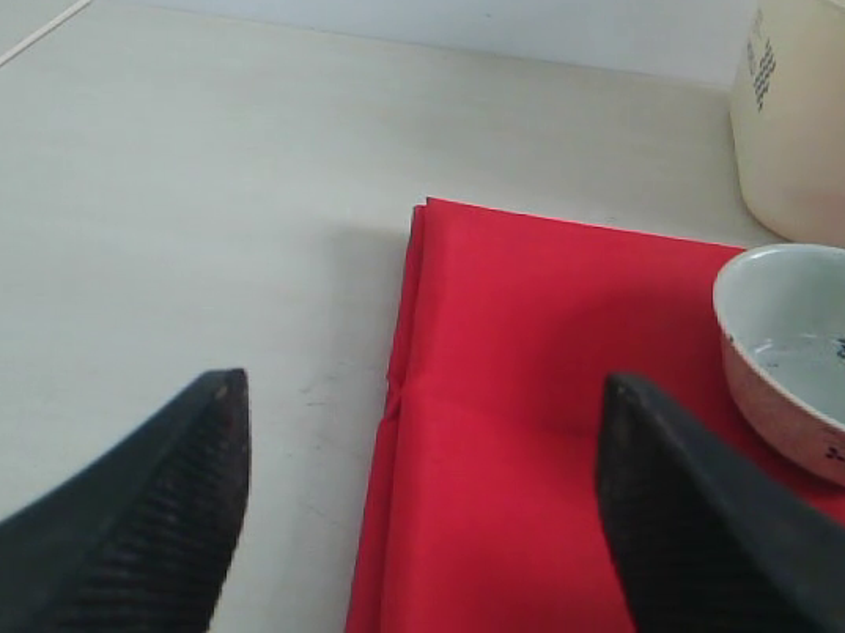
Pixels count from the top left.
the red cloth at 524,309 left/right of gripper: right
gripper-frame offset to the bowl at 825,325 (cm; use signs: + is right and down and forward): [+19, +10, +22]
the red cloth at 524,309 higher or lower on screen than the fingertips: higher
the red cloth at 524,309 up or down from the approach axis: down
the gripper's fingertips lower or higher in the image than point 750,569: higher
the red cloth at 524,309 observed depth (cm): 38
